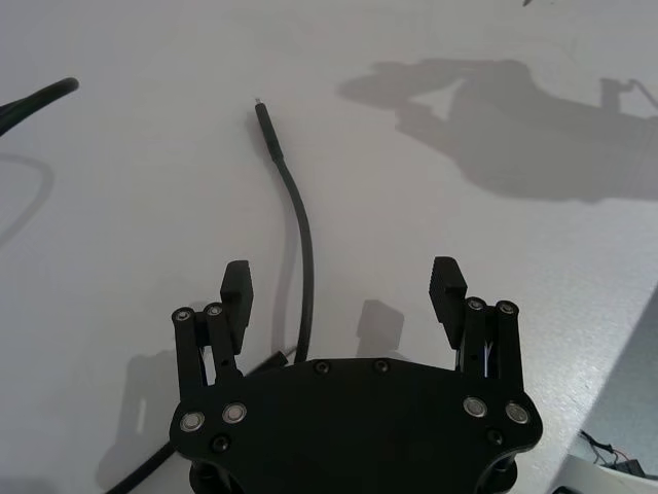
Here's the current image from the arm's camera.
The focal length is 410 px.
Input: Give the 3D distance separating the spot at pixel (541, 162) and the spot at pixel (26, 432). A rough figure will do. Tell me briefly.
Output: About 28 cm apart.
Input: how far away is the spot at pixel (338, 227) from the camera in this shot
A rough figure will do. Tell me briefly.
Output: Maybe 21 cm.
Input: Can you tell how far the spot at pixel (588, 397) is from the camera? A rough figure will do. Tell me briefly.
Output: Somewhere near 17 cm.
